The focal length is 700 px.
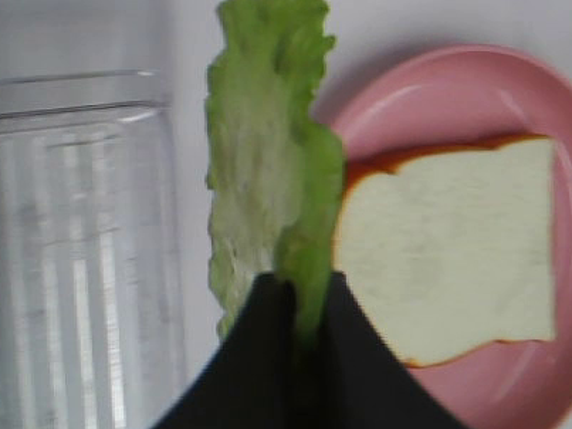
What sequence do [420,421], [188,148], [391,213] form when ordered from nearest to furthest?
[420,421] < [188,148] < [391,213]

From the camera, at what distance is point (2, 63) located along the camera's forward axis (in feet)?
0.870

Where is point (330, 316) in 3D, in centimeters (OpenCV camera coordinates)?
(0.6, 1.4, 10.1)

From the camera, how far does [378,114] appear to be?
33.1cm

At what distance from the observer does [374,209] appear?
317 millimetres

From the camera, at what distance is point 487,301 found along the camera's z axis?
34.9 centimetres

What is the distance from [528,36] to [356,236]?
0.527ft

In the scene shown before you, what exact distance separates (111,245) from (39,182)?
0.126ft

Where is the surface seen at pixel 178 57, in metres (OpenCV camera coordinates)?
(-0.046, -0.067, 0.294)

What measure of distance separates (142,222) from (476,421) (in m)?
0.203

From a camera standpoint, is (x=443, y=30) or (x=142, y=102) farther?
(x=443, y=30)

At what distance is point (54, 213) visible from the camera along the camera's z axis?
0.280m

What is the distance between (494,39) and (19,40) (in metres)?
0.238

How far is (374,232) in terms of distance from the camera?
12.52 inches

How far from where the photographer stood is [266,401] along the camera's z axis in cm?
8.2

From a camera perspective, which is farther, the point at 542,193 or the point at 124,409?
the point at 542,193

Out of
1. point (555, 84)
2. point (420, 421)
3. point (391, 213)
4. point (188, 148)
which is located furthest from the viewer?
point (555, 84)

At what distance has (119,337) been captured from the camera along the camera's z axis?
0.974ft

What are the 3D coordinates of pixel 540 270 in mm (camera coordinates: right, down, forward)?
(129, 28, 362)

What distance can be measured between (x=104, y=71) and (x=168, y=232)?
0.072 m

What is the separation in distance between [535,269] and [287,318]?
28.9cm

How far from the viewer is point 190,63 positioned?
0.297 meters

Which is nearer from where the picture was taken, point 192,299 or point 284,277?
point 284,277
